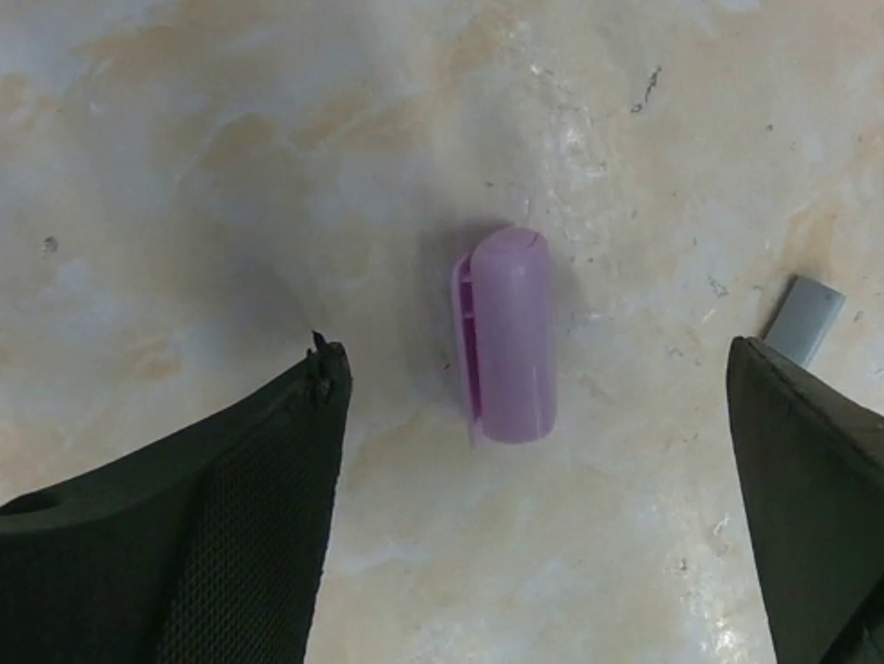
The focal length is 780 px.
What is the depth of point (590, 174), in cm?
17.2
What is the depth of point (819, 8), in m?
0.18
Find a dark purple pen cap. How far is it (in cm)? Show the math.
Location: (501, 275)
Edges: (499, 232), (507, 442)
Span in the image = sqrt((507 - 499)^2 + (442 - 232)^2) = 210 px
Physical span: about 4.1 cm
Depth = focal length * physical span / span in the image = 780 * 4.1 / 210 = 15.2 cm
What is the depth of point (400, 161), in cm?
15.6
